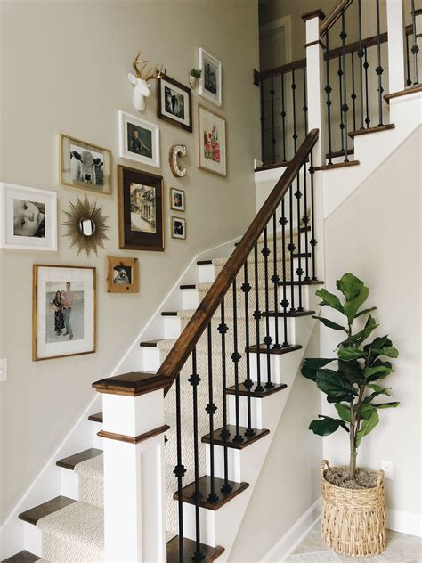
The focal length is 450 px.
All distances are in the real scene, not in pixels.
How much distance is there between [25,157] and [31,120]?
0.71ft

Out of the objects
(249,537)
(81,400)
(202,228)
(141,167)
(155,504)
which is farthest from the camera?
(202,228)

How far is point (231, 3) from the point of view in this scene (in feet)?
13.9

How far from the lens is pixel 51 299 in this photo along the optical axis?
2523 mm

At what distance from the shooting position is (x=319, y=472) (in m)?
3.10

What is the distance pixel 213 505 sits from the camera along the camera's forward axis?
6.32ft

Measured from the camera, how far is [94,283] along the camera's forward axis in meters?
2.78

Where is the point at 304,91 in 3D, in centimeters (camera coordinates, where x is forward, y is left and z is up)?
(494, -102, 207)

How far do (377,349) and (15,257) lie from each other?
2.06m

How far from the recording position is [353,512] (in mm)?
2576

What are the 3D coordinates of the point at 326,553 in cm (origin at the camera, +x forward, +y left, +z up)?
(264, -67, -159)

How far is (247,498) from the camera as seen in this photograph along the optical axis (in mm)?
2178

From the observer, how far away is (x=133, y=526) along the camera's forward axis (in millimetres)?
1509

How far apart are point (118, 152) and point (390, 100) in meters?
1.80

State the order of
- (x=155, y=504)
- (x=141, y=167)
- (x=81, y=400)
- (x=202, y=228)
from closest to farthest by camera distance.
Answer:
1. (x=155, y=504)
2. (x=81, y=400)
3. (x=141, y=167)
4. (x=202, y=228)

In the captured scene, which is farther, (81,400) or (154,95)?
(154,95)

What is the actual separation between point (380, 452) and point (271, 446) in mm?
931

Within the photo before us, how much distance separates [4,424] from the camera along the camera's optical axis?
2281mm

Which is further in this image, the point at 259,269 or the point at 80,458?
the point at 259,269

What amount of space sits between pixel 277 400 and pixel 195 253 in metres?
1.58

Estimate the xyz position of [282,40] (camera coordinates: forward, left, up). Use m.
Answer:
(5.50, -0.87, 2.92)

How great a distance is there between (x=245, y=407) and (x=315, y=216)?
4.77 feet

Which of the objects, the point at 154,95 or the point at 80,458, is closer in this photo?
the point at 80,458
